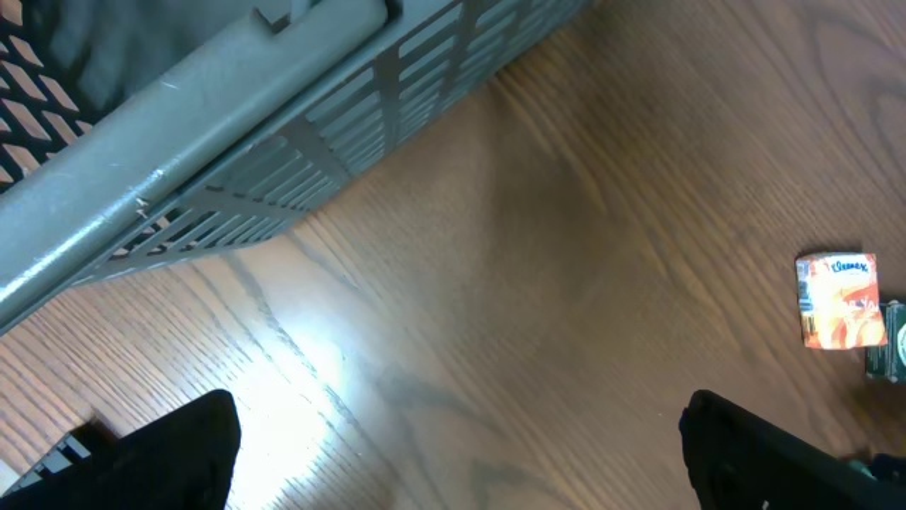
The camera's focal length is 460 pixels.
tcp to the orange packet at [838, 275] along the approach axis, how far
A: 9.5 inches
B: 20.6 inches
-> A
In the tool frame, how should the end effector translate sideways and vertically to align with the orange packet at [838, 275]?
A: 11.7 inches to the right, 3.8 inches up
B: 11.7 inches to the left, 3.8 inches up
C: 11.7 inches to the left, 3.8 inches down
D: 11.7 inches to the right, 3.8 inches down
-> D
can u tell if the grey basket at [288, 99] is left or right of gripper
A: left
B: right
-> A
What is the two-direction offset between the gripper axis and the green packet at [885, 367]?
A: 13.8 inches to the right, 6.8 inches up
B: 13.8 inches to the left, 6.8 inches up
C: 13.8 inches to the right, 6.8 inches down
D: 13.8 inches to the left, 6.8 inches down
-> C
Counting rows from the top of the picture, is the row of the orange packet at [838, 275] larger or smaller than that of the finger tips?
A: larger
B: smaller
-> B
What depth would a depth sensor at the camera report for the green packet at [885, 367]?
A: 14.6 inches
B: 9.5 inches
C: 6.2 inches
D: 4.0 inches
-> A
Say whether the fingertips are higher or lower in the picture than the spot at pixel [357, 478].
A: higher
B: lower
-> A
